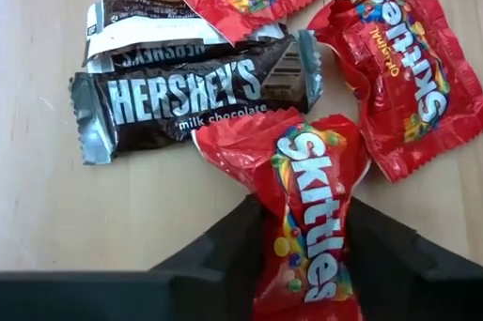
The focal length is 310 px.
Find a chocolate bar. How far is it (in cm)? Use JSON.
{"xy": [142, 105], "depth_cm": 10.0}
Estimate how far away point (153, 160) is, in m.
0.109
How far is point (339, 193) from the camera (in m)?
0.088
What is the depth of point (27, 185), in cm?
10.1
